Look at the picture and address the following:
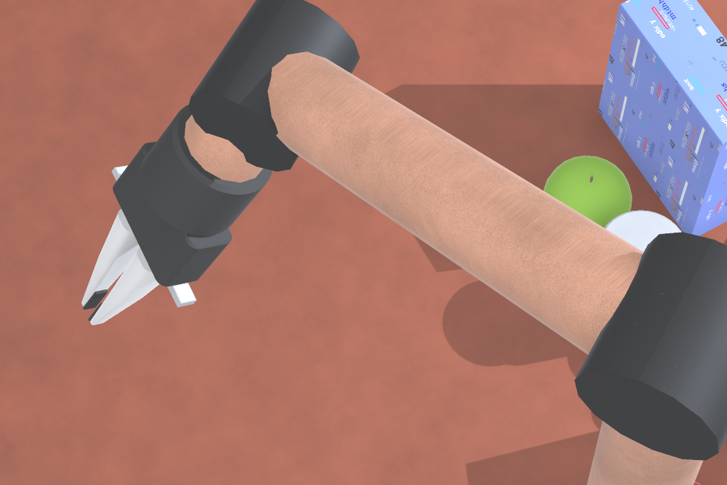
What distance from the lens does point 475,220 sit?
1.017 meters

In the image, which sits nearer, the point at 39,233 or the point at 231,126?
the point at 231,126

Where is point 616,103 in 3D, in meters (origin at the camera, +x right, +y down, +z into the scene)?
(0.240, -0.132, 1.834)

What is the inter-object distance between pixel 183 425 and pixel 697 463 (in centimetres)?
80.1

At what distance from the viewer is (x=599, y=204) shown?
1.768 m

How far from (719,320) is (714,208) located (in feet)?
2.941

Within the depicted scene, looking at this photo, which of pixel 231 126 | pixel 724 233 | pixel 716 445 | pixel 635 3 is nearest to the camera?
pixel 716 445

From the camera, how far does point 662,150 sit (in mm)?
1784

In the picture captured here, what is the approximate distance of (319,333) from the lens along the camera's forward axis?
70.64 inches

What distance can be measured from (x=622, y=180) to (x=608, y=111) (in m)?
0.105

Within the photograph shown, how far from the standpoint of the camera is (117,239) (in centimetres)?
133.8

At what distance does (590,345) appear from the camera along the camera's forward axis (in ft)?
3.137

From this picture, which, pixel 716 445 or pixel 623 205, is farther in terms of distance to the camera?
pixel 623 205

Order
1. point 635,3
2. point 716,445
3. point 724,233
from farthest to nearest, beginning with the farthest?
point 724,233
point 635,3
point 716,445

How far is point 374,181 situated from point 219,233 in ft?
0.757

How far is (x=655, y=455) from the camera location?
39.27 inches

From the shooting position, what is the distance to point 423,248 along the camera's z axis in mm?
1830

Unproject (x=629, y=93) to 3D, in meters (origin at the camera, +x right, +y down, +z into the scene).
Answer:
(0.247, -0.138, 1.792)

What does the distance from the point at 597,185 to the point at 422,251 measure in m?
0.179

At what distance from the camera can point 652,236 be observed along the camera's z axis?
1.709 m

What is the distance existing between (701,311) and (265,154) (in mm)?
375

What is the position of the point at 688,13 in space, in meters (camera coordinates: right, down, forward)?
(0.287, -0.202, 1.708)
